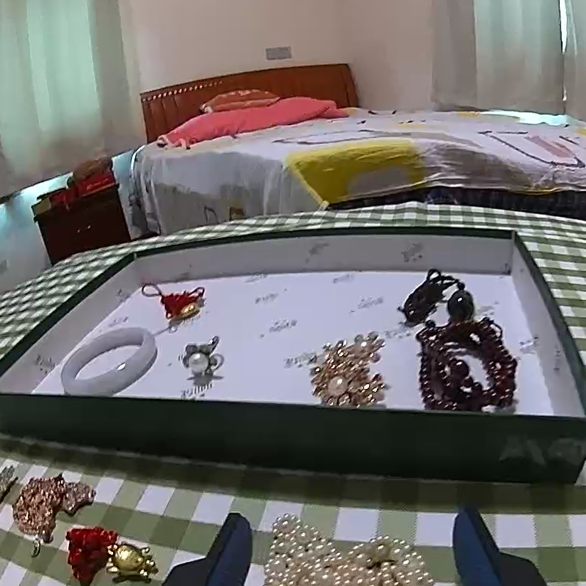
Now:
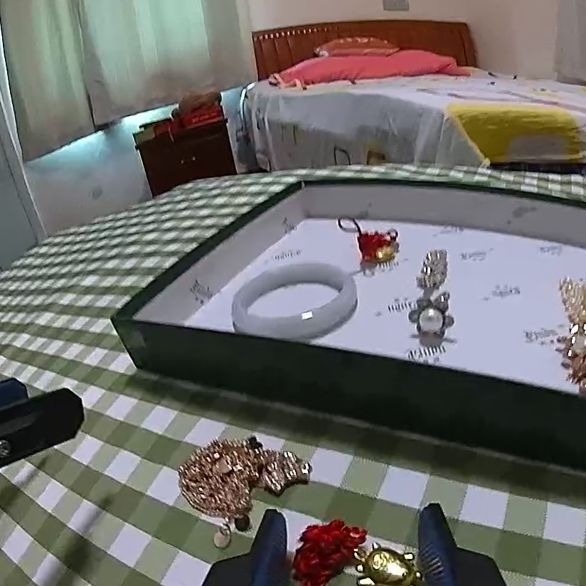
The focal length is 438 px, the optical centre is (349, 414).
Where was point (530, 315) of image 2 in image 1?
[297, 343]
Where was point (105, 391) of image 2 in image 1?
out of view
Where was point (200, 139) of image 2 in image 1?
[94, 207]
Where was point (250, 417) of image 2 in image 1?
[63, 459]
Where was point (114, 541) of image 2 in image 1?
out of view
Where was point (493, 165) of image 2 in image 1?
[332, 206]
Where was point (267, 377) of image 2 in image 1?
[69, 427]
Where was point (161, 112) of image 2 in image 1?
[58, 181]
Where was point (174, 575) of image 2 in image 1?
[5, 579]
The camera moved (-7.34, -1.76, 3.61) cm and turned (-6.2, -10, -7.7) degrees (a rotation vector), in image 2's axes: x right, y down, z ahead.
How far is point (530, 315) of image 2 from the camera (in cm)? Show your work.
In image 1: (297, 343)
Lens distortion: too large to triangulate
Depth ~ 21.0 cm
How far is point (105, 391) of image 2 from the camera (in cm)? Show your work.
In image 1: out of view, so can't triangulate
Depth ~ 21.0 cm
